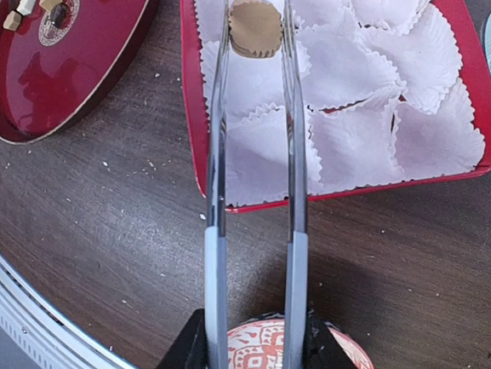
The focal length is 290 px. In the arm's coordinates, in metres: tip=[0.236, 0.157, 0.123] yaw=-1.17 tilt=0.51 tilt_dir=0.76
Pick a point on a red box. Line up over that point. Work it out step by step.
Red box: pixel (476, 118)
Where the gripper would land: (255, 321)
Gap right in the image: about 0.134 m
Gap up in the image: about 0.088 m
Image right, in the arm's axes = (cos(yaw), sin(yaw)) = (cos(-1.17), sin(-1.17)) = (0.390, -0.921)
Image up, in the arm's axes = (-sin(yaw), cos(yaw)) = (0.921, 0.390)
Move = gap right * image right + gap up * image up = 0.134 * (0.390, -0.921) + 0.088 * (0.921, 0.390) = (0.133, -0.089) m
New position = tip + move = (0.236, 0.157) + (0.133, -0.089) = (0.369, 0.068) m
Distance to move = sqrt(0.133^2 + (-0.089)^2) = 0.160 m
Already lined up (within 0.02 m)? 0.160 >= 0.02, so no
